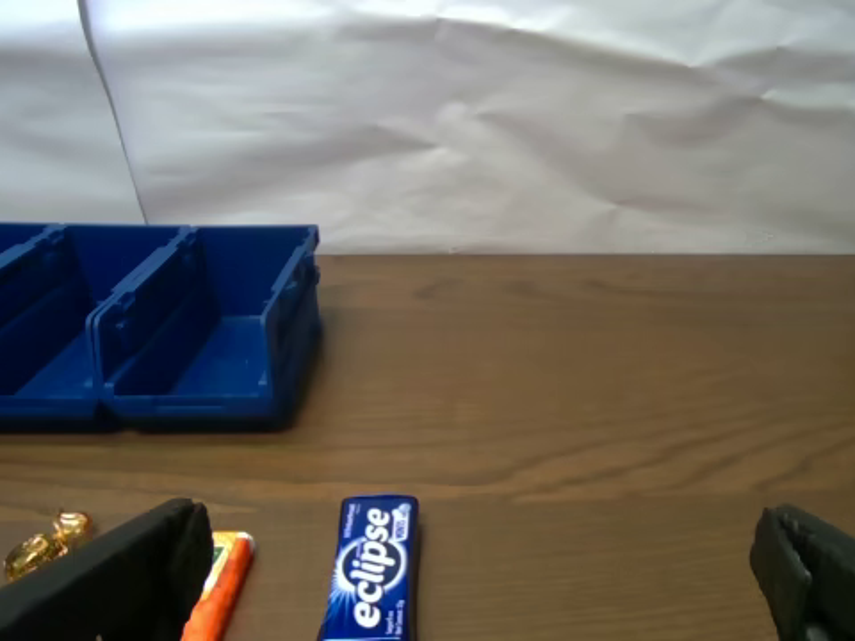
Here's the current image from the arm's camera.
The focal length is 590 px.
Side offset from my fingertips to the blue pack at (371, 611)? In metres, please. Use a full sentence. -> Relative to the jaws, the side-to-side position of the blue pack at (371, 611) is 0.050 m to the left.
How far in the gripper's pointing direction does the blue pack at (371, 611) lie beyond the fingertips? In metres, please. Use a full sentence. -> The blue pack at (371, 611) lies ahead of the gripper tips, along the gripper axis, by 0.082 m.
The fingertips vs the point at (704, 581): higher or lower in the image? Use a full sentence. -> In the image, the fingertips appear higher than the point at (704, 581).
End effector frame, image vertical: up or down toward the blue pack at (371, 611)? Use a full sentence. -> In the camera picture, the jaws need to travel toward the blue pack at (371, 611) by going down.
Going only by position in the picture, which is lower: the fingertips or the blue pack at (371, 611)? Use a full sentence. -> In the picture, the blue pack at (371, 611) appears lower than the fingertips.
